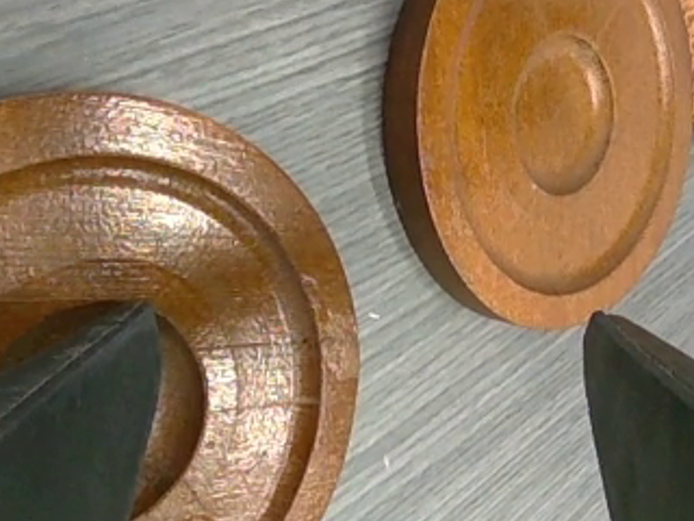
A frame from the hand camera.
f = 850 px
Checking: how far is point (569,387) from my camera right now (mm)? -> 240 millimeters.
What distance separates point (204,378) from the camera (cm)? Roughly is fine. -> 16 centimeters.
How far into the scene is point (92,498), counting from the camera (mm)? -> 118 millimeters.
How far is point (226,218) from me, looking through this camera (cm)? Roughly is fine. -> 15 centimeters.
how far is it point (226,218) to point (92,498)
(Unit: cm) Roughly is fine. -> 6 centimeters.
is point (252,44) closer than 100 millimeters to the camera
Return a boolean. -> False
